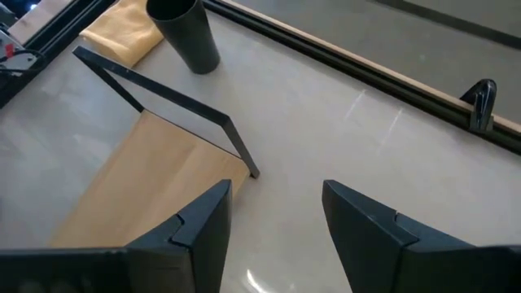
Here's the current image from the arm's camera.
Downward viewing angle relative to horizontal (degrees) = 67 deg
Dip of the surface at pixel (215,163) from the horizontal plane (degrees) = 3 deg
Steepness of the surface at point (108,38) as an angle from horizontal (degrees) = 12 deg
